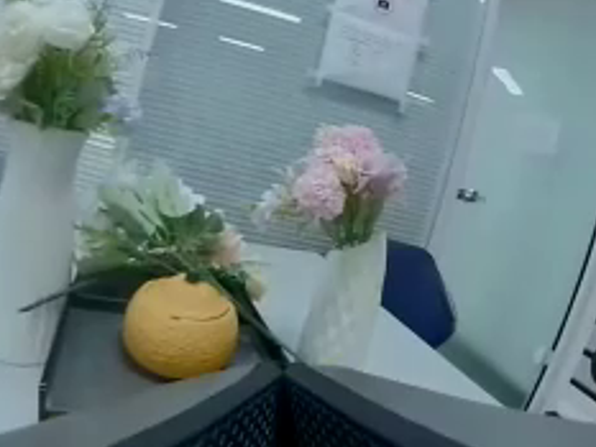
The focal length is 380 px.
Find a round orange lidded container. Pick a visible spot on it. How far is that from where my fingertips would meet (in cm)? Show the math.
Where the fingertips would meet: pixel (305, 351), depth ≈ 11.0 cm
Round orange lidded container: pixel (180, 328), depth ≈ 27.9 cm
Ahead = object depth - fingertip depth = 27.9 - 11.0 = 16.9 cm
Right of the fingertips ≈ -8.4 cm
Down from the fingertips ≈ 6.5 cm
Straight-line distance = √(ahead² + right² + down²) = √(16.9² + (-8.4)² + 6.5²) = 20.0 cm
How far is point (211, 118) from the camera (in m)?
1.199
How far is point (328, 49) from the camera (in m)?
1.226
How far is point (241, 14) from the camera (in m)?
1.176
